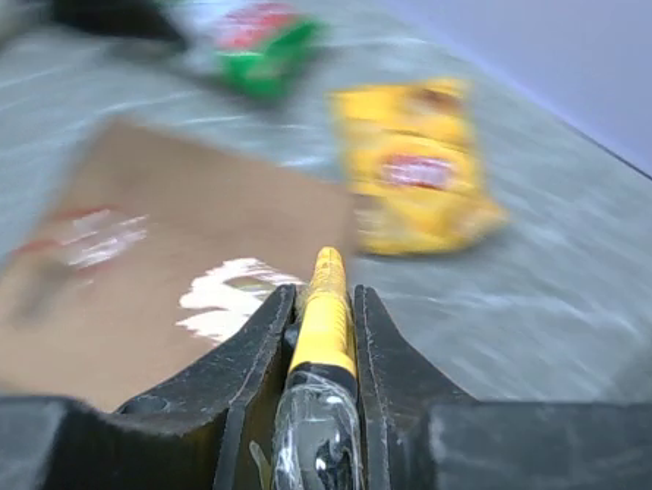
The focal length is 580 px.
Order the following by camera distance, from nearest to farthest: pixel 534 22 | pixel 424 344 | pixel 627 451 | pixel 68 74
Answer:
pixel 627 451
pixel 424 344
pixel 534 22
pixel 68 74

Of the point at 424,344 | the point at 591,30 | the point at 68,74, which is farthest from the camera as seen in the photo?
the point at 68,74

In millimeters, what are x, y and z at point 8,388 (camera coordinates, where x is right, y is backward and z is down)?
(-161, -298, 73)

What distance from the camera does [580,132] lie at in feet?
2.402

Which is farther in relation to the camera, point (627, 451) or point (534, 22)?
point (534, 22)

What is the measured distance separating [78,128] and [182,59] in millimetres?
150

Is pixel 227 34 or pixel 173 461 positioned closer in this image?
pixel 173 461

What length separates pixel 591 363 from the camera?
1.948 ft

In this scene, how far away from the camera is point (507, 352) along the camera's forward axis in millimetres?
594

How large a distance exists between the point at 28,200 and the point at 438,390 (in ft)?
2.175

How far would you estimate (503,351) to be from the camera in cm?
59.5

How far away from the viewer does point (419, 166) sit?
656 mm

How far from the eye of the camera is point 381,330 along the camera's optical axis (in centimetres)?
11.1

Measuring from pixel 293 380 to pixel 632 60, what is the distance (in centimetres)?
67.7

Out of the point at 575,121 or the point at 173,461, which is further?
the point at 575,121

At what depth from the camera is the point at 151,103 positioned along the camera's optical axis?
714 mm

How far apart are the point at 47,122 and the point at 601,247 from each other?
0.671 meters

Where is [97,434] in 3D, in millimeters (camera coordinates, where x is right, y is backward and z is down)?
(-15, -38, 12)

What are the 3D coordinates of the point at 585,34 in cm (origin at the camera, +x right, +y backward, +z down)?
(29.9, -64.4, -24.3)

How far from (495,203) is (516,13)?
9.91 inches

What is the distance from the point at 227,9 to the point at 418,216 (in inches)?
12.85

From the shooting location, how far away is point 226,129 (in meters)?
0.701

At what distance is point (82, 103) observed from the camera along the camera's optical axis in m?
0.708
